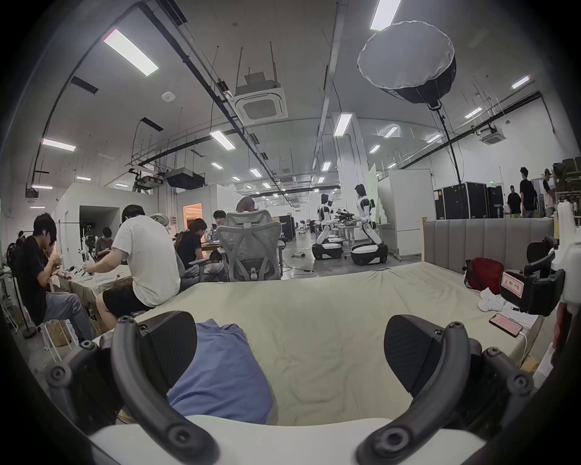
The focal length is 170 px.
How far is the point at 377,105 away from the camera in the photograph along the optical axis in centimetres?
469.2

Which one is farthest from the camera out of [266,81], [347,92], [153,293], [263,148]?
[263,148]

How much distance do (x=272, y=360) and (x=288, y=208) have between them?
801.0cm

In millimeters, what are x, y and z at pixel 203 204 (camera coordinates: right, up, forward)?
(-3843, 1257, 6900)

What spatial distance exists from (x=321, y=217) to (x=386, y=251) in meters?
1.710

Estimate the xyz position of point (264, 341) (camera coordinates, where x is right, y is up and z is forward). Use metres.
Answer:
(-0.098, -0.402, 0.555)

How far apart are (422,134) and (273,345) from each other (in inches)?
374.59

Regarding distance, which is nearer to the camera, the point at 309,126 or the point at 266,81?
the point at 266,81

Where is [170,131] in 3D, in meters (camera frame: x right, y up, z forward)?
(-4.740, 3.990, 4.906)

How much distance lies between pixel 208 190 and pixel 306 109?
5205 millimetres

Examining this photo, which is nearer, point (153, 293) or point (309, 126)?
point (153, 293)

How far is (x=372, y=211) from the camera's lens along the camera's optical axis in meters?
3.262

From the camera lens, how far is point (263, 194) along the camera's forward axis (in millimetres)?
8331

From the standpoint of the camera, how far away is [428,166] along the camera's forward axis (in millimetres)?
6059

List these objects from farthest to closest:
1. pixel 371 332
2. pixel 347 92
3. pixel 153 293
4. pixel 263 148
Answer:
pixel 263 148 → pixel 347 92 → pixel 153 293 → pixel 371 332

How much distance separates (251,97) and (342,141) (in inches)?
171.87

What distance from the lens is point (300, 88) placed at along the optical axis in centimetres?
405.2

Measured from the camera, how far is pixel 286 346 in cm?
52.1

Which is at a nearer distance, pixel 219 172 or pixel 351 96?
pixel 351 96

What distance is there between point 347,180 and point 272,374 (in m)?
6.290

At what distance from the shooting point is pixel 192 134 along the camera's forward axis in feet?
17.170

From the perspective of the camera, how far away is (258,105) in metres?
2.669

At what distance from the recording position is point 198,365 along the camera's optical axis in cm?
37.9
